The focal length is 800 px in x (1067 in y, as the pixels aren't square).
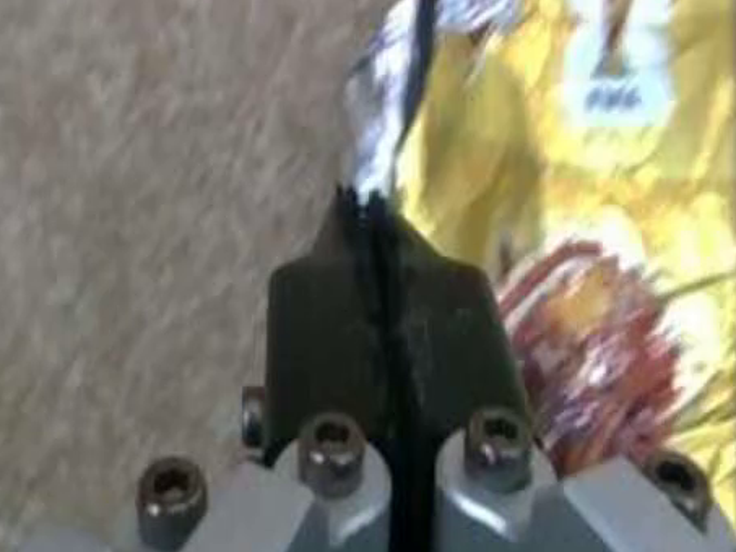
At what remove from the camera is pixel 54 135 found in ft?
0.504

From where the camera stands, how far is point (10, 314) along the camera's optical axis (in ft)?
0.477

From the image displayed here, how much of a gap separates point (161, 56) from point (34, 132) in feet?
0.092

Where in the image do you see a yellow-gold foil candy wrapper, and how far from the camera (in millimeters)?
(618, 148), 145 millimeters

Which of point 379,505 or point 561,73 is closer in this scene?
point 379,505

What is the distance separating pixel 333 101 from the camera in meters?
0.163

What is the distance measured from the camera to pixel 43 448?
5.56 inches

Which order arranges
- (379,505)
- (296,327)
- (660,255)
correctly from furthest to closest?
(660,255) → (296,327) → (379,505)

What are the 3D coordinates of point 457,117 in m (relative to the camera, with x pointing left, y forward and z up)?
(-0.016, 0.143, 0.021)

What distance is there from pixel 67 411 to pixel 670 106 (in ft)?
0.385

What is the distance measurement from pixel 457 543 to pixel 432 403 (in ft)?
0.048

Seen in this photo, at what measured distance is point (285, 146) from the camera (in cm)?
16.0

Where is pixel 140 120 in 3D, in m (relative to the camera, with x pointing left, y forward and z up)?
(0.046, 0.157, 0.024)

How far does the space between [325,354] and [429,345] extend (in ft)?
0.048

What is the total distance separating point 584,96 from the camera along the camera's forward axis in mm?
145

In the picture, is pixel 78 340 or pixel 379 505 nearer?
pixel 379 505

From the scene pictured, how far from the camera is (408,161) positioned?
14.3 cm

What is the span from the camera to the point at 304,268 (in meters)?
0.125
